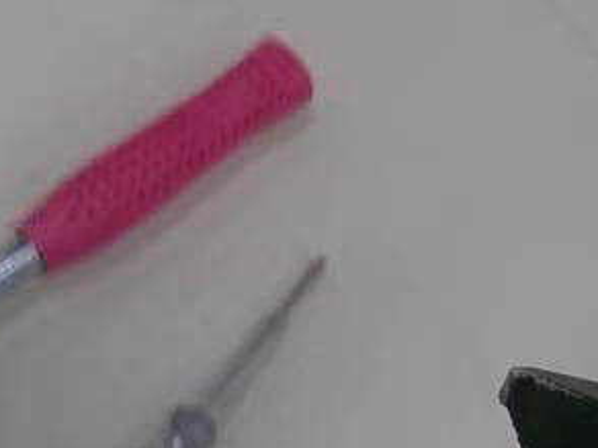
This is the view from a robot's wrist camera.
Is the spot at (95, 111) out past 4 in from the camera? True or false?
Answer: True
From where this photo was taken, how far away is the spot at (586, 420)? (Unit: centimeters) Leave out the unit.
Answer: 8.8
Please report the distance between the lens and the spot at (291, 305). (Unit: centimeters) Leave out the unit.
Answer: 23.2
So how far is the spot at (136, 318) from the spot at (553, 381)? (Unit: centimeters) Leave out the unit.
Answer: 13.8
